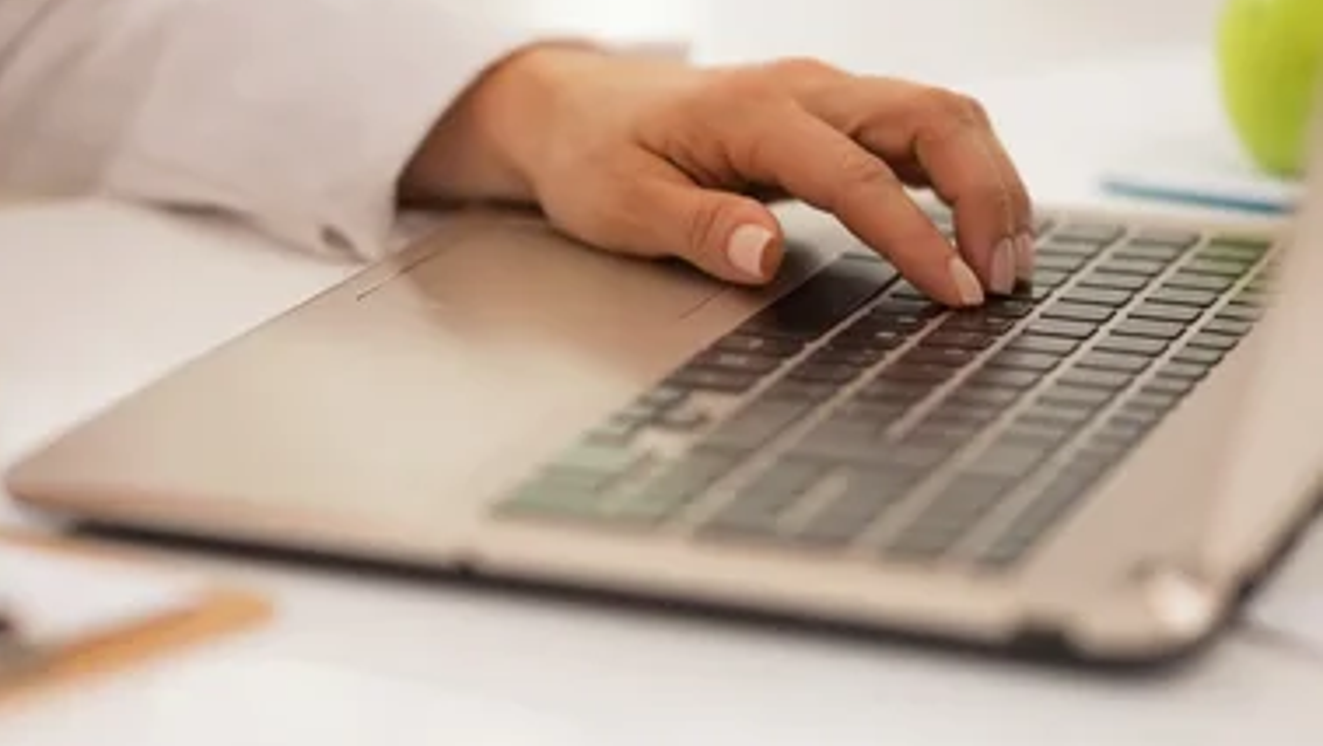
[INFO] the laptop keyboard depth (from camera): 36.7 in
